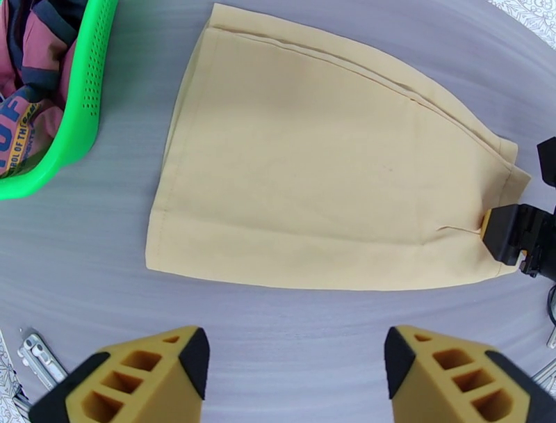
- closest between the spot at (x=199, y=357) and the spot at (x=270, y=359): the spot at (x=199, y=357)
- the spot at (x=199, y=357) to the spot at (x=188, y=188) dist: 18.4 centimeters
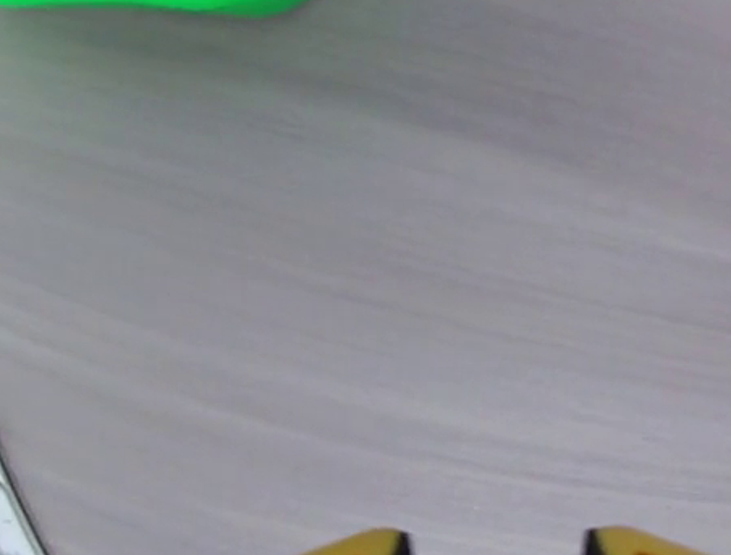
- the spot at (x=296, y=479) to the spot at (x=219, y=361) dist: 5.8 centimeters
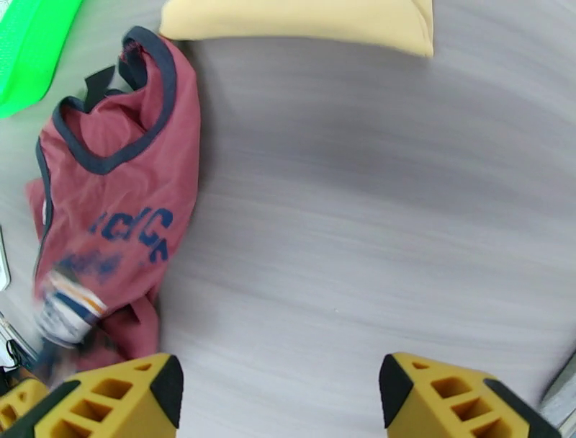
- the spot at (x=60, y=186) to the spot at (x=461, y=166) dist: 36.9 centimeters
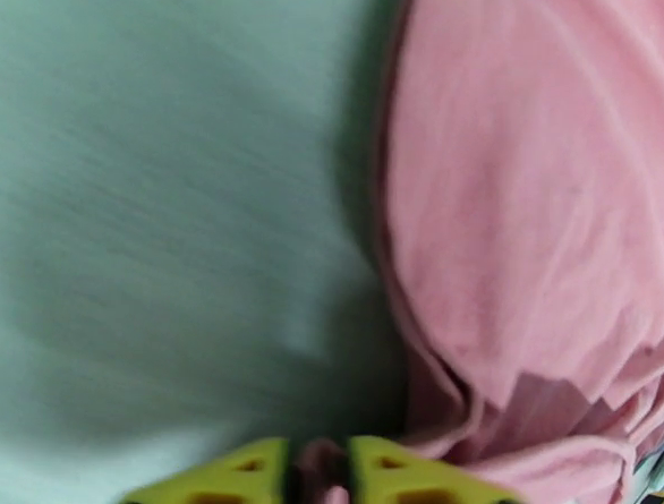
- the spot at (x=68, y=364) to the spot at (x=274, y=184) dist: 5.4 centimeters
